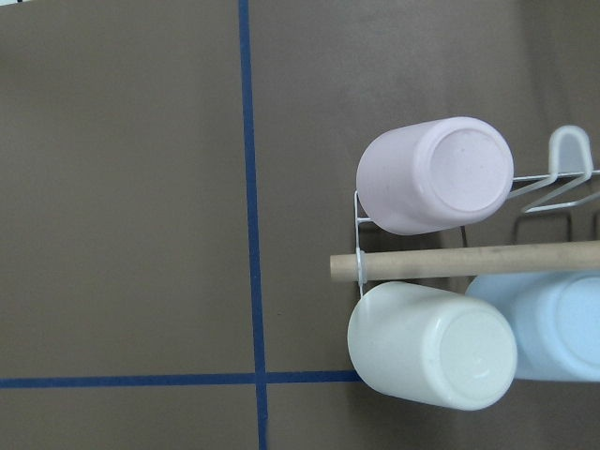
Which object has less sideways clearance from the picture's right border, the white cup near [429, 346] or the wooden dowel? the wooden dowel
If the wrist camera were aimed at the white cup near [429, 346], which way should it pan to aim at the wooden dowel, left or right? right
Scrolling through this picture from its lower end, which of the wooden dowel or the white cup near [429, 346] do you come across first? the white cup
